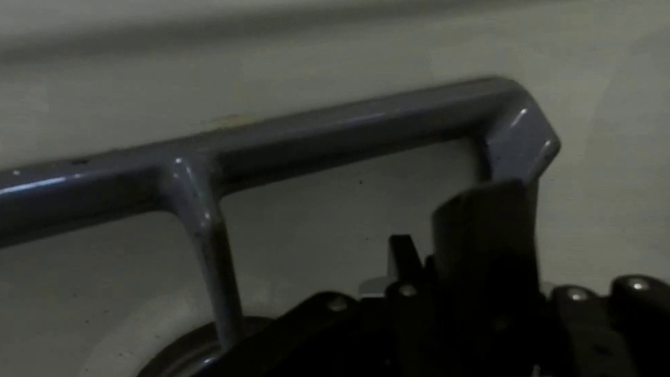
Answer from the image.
From where the picture was taken, the spot at pixel (345,233) is about eight inches away.
Seen from the camera, the spot at pixel (632,213) lies at a depth of ten inches.
The camera is separated from the spot at pixel (67,21) by five inches.
In camera coordinates, the spot at pixel (270,190) has a depth of seven inches.
Of the spot at pixel (582,73) and the spot at pixel (50,205), the one farther from the camera is the spot at pixel (582,73).
